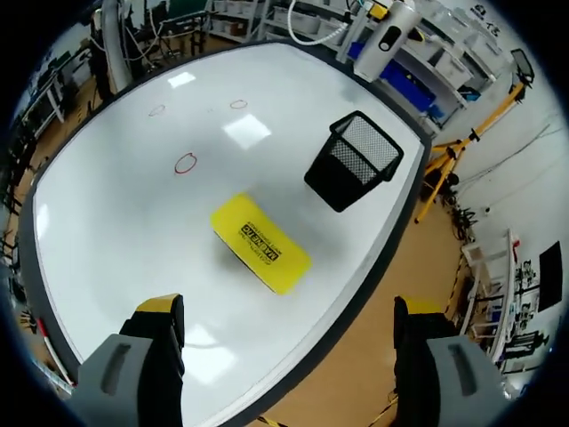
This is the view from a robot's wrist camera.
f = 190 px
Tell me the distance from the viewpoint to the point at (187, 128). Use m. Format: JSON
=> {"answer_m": 0.237}
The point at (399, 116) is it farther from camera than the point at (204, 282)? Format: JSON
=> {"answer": true}
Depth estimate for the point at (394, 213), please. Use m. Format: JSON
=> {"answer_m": 0.280}
